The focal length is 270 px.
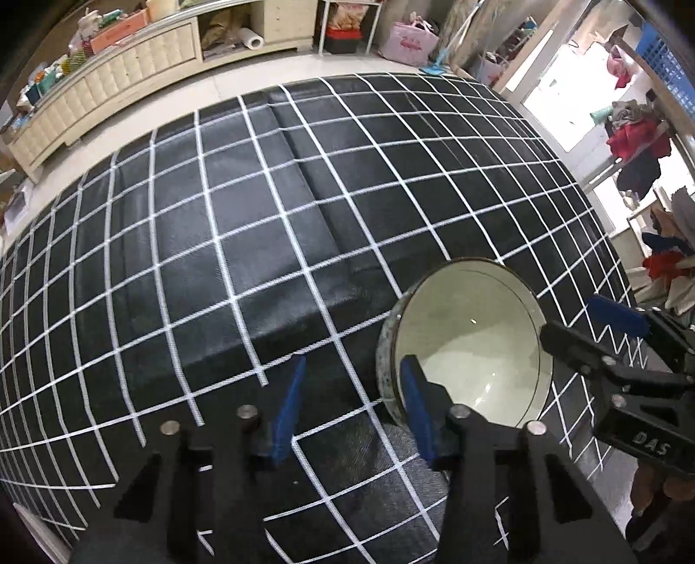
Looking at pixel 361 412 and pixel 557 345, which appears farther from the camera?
pixel 361 412

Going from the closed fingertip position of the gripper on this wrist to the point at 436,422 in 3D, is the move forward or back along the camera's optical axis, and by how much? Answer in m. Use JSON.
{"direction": "back", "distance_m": 0.057}

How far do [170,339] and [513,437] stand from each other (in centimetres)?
18.7

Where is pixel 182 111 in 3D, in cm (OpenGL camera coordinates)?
(-70.0, 74.3, -74.0)

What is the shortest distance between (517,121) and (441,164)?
25.4 cm

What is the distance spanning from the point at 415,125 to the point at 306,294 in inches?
8.54

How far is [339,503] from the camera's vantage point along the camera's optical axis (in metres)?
0.129

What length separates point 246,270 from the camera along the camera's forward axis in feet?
0.539

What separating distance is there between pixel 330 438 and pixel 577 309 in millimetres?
272

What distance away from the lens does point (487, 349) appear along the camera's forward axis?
0.162 m

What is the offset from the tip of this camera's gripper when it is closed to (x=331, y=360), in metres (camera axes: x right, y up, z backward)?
(-0.012, -0.007, -0.026)

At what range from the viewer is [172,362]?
137 mm

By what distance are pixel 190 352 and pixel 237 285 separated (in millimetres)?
54

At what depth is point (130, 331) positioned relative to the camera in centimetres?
13.6

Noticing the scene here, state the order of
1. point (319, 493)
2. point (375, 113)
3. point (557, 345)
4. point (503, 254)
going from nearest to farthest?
point (557, 345) < point (319, 493) < point (503, 254) < point (375, 113)

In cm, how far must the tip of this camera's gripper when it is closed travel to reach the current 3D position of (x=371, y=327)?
4.0

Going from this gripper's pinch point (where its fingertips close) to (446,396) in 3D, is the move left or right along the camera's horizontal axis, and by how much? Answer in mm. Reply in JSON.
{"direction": "right", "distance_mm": 34}

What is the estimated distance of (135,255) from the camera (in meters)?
0.152

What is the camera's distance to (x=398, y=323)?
112mm

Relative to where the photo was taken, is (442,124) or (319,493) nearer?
(319,493)

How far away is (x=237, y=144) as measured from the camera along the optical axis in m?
0.195

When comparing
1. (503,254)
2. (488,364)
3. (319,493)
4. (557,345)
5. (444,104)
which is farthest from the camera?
(444,104)

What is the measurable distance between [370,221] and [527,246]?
160mm

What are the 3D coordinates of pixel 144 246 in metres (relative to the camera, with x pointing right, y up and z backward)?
(-0.158, 0.034, -0.155)

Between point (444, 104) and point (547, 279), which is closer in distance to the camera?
point (547, 279)

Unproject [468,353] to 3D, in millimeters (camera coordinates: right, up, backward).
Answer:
(80, -43, -165)

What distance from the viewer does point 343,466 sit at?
0.137m
